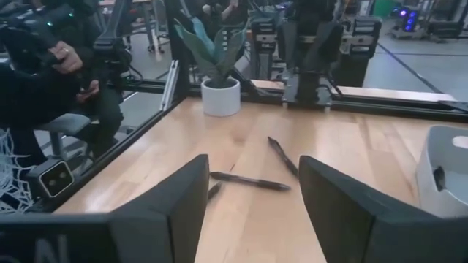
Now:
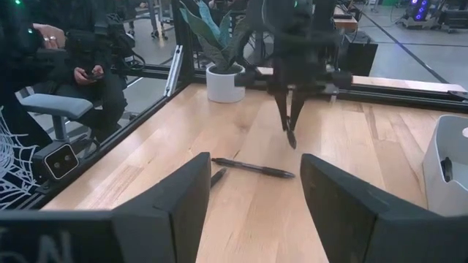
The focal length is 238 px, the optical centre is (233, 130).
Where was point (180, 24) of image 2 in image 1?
[175, 40]
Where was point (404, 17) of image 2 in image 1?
[394, 28]
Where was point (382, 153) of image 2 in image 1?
[376, 163]
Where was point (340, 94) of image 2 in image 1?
[333, 105]
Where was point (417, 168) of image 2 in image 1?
[411, 178]
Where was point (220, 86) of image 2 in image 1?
[215, 100]
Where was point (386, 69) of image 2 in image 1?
[379, 79]
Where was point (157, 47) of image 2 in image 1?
[154, 61]
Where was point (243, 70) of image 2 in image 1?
[237, 84]
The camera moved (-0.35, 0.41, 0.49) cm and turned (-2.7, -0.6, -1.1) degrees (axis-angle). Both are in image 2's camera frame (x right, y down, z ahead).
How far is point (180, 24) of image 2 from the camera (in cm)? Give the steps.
Same point in image 1: (175, 40)
Lens distortion: small
With the camera's turn undone = (175, 40) rotated by (2.7, 0.6, 1.1) degrees = (178, 26)
Disparity in x = 178 - 180 = -2 px, too small to triangulate
Depth ≈ 62.2 cm
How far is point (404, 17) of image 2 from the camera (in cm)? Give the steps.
Same point in image 1: (394, 28)
Lens distortion: small
With the camera's turn undone = (394, 28) rotated by (2.7, 0.6, 1.1) degrees = (403, 17)
Disparity in x = 403 - 404 = -1 px, too small to triangulate
Depth ≈ 448.7 cm
